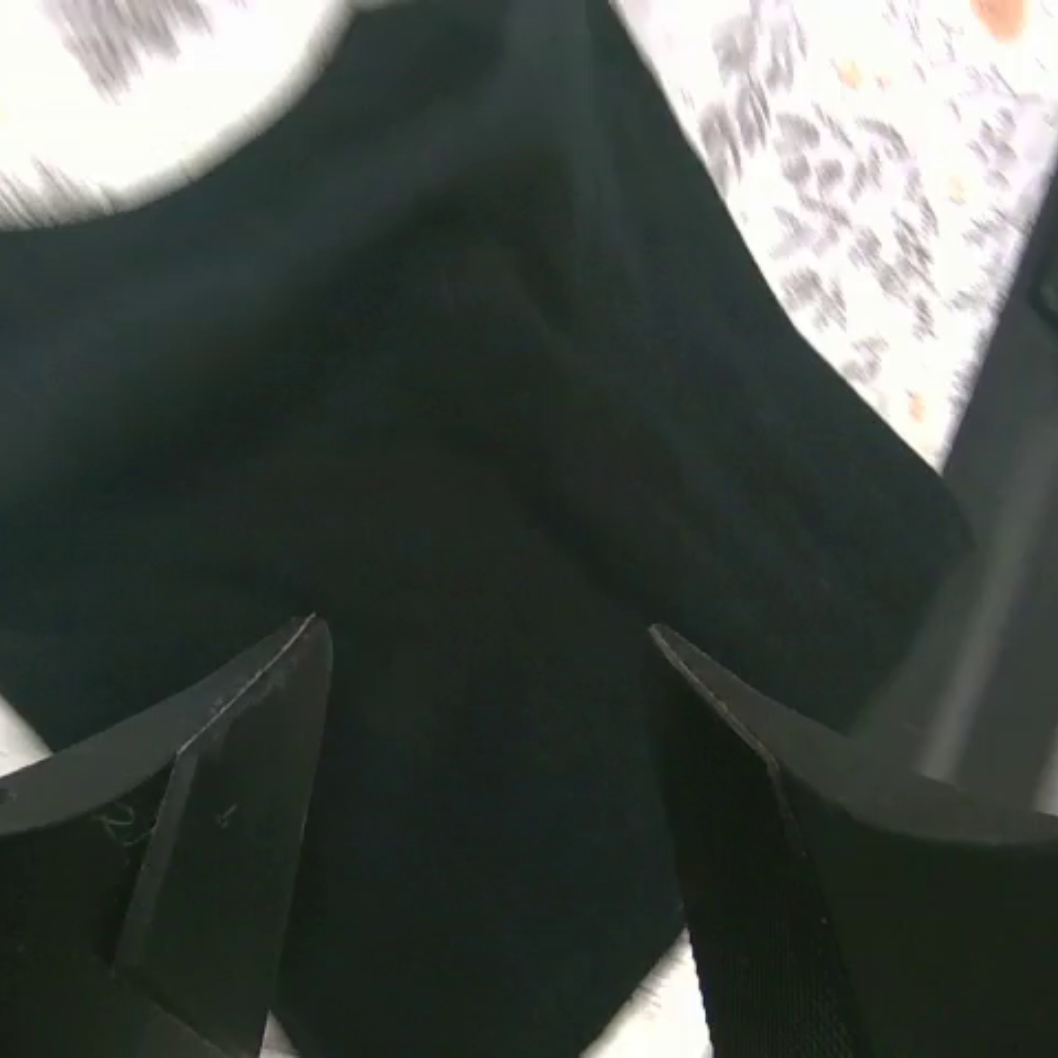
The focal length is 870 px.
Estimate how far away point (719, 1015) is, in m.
0.098
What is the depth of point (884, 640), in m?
0.263
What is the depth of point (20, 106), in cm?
20.3
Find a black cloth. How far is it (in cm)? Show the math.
Pixel: (450, 380)
Edge pixels: (167, 199), (677, 931)
Apparent span = √((677 - 167)² + (931 - 199)²) = 892 px
True span ≈ 23.1 cm
Distance from the camera = focal length × true span / apparent span = 870 × 23.1 / 892 = 22.5 cm
